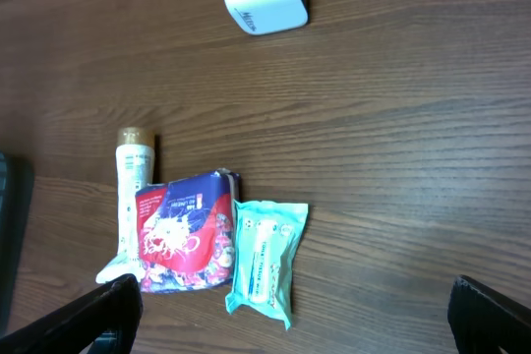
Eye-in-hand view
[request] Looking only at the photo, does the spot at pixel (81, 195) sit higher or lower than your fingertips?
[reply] The spot at pixel (81, 195) is higher in the photo.
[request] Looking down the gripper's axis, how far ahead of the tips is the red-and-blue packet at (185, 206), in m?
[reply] The forward offset of the red-and-blue packet at (185, 206) from the gripper's fingertips along the approach axis is 0.23 metres.
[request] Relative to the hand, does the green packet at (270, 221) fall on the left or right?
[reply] Aligning the TCP with the green packet at (270, 221) requires a shift to the left.
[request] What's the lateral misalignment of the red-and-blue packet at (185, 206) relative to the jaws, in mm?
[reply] The side-to-side move that centers the gripper on the red-and-blue packet at (185, 206) is 119 millimetres to the left.
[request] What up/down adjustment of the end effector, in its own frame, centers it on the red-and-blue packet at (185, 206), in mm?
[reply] The up/down move of the end effector in its own frame that lines it up with the red-and-blue packet at (185, 206) is 104 millimetres down.
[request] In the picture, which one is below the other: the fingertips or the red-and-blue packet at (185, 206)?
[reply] The fingertips appear below the red-and-blue packet at (185, 206) in the picture.
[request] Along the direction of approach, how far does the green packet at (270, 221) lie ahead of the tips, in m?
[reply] The axial distance from the jaws to the green packet at (270, 221) is 0.22 metres.
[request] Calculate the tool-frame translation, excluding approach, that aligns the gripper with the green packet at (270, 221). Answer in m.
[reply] The sideways and vertical offset from the gripper's axis to the green packet at (270, 221) is 0.03 metres to the left and 0.12 metres down.
